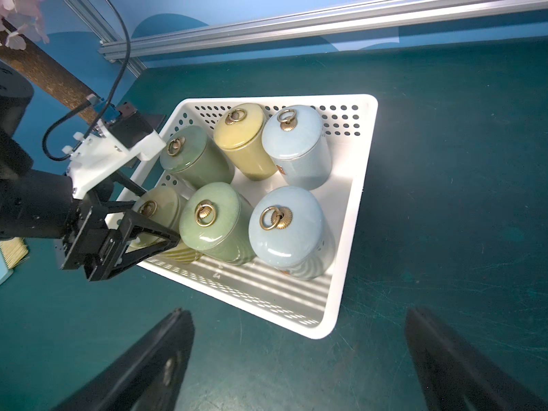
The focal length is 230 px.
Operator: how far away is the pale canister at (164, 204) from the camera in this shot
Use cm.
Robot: 31.1 centimeters
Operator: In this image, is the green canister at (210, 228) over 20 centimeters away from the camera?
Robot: Yep
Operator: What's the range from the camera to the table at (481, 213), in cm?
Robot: 24.5 centimeters
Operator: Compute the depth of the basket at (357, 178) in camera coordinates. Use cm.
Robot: 23.9 centimeters
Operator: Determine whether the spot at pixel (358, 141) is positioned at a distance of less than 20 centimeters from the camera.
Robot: Nope
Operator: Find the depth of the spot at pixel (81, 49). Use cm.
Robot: 62.4 centimeters
